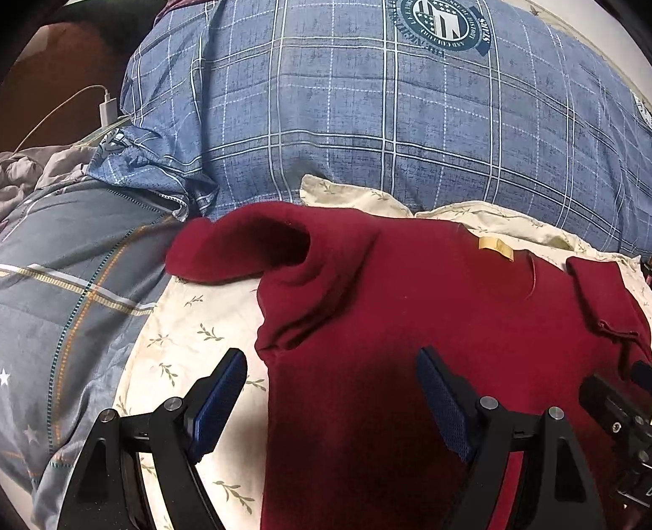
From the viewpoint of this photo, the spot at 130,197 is 10.6in away.
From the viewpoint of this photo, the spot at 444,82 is 10.2in away.
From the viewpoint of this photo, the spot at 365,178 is 12.6in away.
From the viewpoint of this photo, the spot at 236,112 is 12.0in away.
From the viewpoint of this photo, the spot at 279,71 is 10.9in away.
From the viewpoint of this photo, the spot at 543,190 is 10.9in away.
